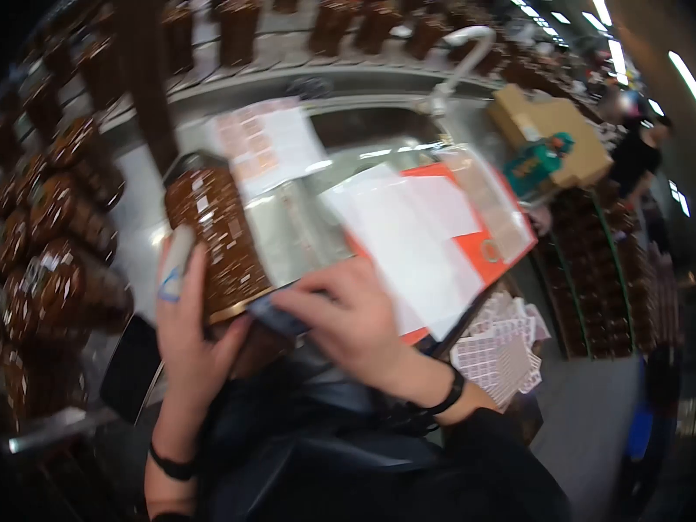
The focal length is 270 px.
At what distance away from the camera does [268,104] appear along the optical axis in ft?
1.45

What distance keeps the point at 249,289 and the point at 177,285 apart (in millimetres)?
71

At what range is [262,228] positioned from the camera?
1.233 ft

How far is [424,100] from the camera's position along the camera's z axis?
57.8cm

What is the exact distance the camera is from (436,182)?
0.49 meters

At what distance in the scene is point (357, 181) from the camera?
0.45 meters

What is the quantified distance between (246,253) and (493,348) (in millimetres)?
850

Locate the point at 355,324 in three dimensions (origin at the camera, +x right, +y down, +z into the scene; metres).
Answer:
(0.006, 0.048, 0.197)

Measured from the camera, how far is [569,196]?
1124 millimetres

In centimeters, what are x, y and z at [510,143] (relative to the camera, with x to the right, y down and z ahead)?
(49.6, -36.9, 66.1)

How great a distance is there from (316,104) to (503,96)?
63.3 cm

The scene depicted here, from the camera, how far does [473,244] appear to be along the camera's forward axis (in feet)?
1.59

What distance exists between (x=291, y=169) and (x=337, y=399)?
0.38 metres

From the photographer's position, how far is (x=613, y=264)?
979 millimetres

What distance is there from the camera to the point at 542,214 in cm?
99.4

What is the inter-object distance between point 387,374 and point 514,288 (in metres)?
0.90

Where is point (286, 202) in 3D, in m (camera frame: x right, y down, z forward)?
(-0.096, -0.091, 0.403)
